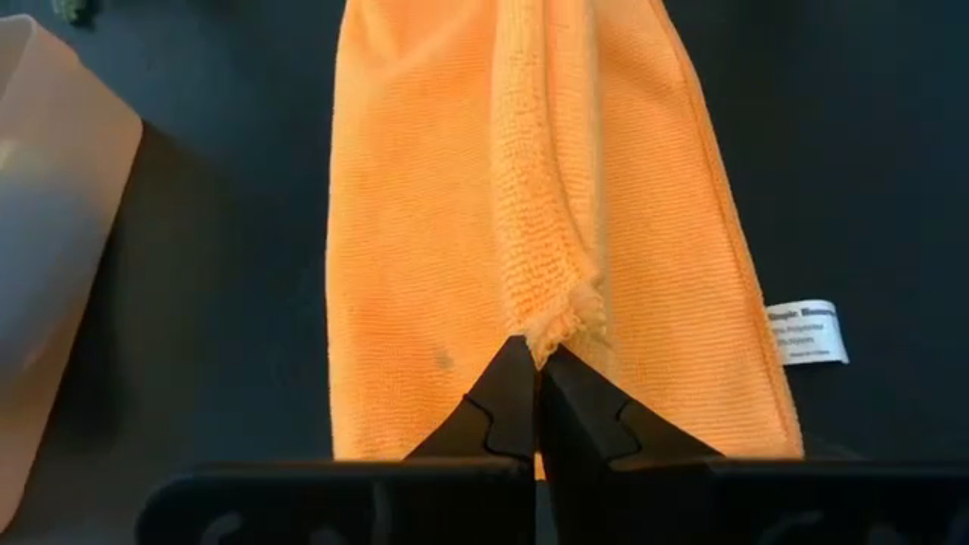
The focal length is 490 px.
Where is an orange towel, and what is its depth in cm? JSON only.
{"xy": [533, 217], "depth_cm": 13.5}
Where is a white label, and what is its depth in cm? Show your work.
Position in the image: (806, 327)
Edges: (776, 342), (838, 326)
Span in pixels = sqrt((838 - 776)^2 + (342 - 326)^2) = 64 px
Actual span: about 2.1 cm
Depth = focal length * actual span / span in pixels = 490 * 2.1 / 64 = 16.1 cm
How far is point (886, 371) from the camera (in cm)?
15.9
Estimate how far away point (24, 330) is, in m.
0.23
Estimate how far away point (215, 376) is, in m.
0.23
